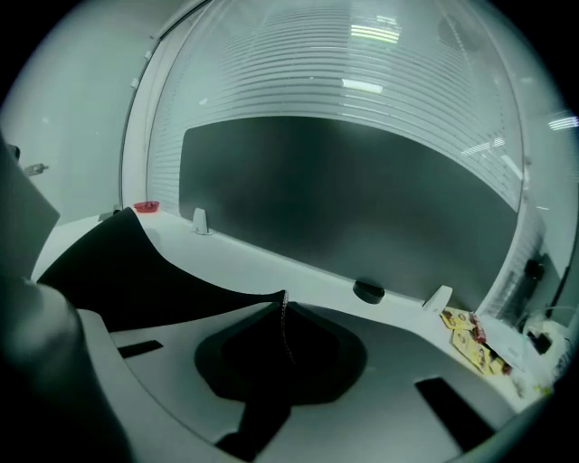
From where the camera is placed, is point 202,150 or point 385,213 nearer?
point 385,213

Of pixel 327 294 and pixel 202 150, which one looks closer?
pixel 327 294

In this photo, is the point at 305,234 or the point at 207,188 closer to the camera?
the point at 305,234

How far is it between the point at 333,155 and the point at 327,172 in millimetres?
27

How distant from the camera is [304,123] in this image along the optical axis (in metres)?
0.176

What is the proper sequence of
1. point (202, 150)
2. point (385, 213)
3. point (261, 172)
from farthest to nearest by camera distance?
point (202, 150)
point (261, 172)
point (385, 213)

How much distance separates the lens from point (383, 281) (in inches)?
7.92

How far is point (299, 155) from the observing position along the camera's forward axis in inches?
7.59

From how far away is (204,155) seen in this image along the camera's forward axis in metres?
0.251

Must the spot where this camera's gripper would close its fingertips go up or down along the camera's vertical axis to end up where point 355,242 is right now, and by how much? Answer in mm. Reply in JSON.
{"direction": "up", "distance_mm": 39}

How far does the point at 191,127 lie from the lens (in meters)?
0.287

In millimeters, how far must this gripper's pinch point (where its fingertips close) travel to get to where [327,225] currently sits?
141

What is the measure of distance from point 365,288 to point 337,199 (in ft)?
0.503

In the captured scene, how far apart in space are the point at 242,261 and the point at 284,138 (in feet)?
0.718

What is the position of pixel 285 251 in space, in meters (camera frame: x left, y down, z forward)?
(0.002, 0.032, 0.248)

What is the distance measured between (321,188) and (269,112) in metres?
0.196

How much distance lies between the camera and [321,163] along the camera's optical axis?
18.6cm

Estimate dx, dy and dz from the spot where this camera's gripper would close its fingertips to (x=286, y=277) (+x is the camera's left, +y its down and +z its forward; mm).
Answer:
(-6, 18, 113)

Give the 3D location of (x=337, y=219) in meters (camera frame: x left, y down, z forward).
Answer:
(-0.078, -0.023, 0.201)

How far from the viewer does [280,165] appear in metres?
0.207

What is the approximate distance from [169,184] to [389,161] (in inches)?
23.29

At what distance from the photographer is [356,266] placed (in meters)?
0.210

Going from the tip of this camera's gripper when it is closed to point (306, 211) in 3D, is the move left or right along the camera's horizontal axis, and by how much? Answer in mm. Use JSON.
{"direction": "right", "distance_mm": 38}

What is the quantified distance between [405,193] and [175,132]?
2.066 ft

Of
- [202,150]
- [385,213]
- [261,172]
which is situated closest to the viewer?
[385,213]

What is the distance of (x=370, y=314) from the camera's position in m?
0.164

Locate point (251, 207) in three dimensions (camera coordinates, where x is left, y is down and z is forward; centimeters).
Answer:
(6.4, -4.9, 24.5)
